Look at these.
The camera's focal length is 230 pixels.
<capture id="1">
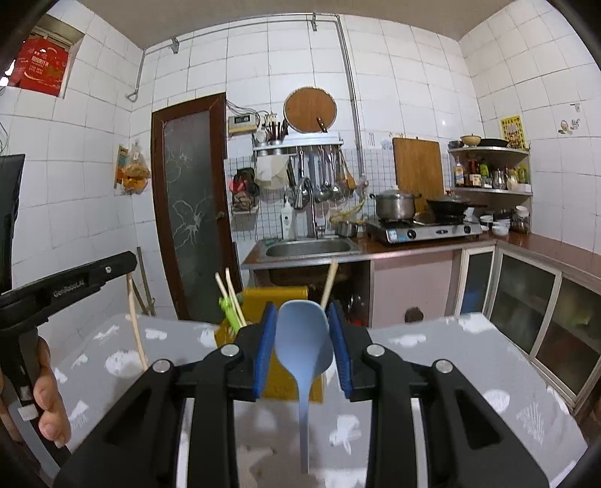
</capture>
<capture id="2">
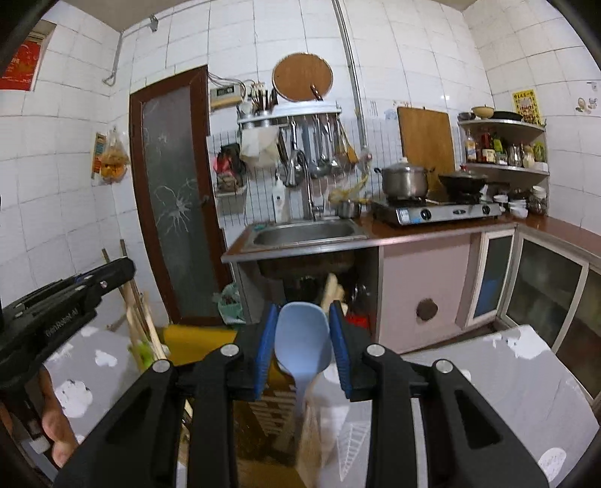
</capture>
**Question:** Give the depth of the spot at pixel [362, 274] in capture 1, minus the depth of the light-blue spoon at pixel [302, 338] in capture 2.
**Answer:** 1.033 meters.

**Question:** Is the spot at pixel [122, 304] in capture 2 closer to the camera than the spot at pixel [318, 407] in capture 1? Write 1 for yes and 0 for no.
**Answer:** 0

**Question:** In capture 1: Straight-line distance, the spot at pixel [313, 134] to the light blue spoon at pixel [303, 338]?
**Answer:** 1.532 meters.

